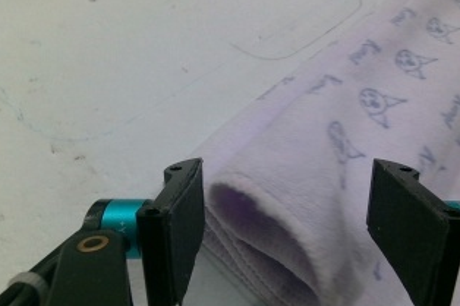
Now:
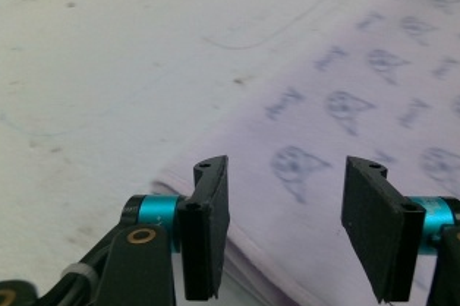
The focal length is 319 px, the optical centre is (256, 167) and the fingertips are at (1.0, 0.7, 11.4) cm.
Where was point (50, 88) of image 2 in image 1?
[72, 88]
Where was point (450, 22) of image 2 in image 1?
out of view
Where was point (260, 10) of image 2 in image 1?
[288, 17]
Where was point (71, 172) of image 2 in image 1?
[96, 183]
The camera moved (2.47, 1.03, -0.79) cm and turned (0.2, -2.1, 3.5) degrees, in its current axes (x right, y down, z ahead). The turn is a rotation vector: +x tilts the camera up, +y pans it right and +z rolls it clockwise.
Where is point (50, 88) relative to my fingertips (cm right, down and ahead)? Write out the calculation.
Same point in image 1: (72, 88)
Lens distortion: small
With the camera's turn undone = (72, 88) rotated by (-0.2, 2.1, -3.5) degrees = (83, 102)
Parallax in x = 83 - 50 = 33 px
Pixels from centre = 83 - 256 = -173 px
Depth = (focal length · move right - pixels from centre · move ahead) / parallax = (319 · 2.47 - (-173) · (-0.79)) / 33 = (787.93 - 136.67) / 33 = 651.26 / 33 = 19.7 cm
Right of the camera ≈ -12.9 cm
Down from the camera ≈ -4.9 cm
Offset = (right, down, depth) - fingertips = (-12.9, -4.9, 19.7) - (1.0, 0.7, 11.4) = (-13.9, -5.6, 8.3) cm
Between the fingers? no
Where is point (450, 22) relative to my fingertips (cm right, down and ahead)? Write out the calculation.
Same point in image 1: out of view, so can't triangulate
Estimated depth ≈ 25.5 cm
Right of the camera ≈ 15.7 cm
Down from the camera ≈ -11.7 cm
Offset = (right, down, depth) - fingertips = (15.7, -11.7, 25.5) - (1.0, 0.7, 11.4) = (14.7, -12.4, 14.1) cm
Between the fingers? no
